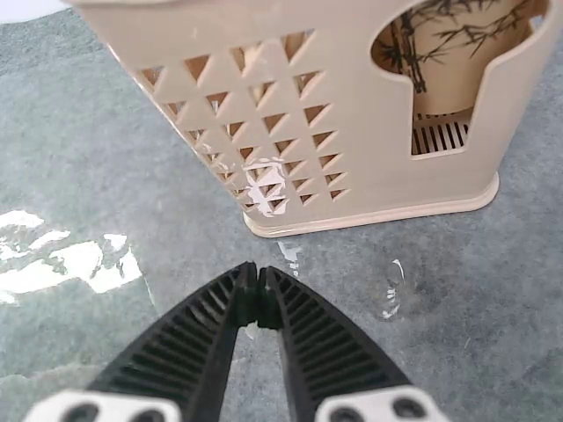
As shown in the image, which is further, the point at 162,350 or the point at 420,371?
the point at 420,371

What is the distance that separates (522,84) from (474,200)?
85 mm

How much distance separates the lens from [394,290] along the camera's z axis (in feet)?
0.665

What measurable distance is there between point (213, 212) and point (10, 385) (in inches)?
6.19

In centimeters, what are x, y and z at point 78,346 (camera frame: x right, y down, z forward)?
(-12.5, 8.0, 23.5)

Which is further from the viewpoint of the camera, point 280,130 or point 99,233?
point 99,233

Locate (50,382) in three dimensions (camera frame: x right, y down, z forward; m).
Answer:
(-0.138, 0.099, 0.229)

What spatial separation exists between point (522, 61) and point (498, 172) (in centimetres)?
10.1

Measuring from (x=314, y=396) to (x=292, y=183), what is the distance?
115 mm

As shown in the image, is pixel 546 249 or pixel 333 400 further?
pixel 546 249

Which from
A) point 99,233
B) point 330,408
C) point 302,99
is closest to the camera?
point 330,408

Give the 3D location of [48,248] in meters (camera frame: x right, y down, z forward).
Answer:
(-0.166, 0.025, 0.274)

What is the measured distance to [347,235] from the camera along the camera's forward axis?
0.223 metres

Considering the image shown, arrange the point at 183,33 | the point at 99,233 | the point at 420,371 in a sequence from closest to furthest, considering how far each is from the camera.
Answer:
1. the point at 183,33
2. the point at 420,371
3. the point at 99,233

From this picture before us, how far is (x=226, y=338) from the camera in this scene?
10.4cm

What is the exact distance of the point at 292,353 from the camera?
0.093m

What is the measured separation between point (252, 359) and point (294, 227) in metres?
0.074

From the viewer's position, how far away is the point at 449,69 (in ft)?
0.440

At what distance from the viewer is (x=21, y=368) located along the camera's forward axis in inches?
9.36

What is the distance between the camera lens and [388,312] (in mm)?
199

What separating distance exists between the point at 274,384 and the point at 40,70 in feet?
1.180

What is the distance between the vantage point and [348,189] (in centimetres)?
19.1

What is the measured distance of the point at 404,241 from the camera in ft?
0.698
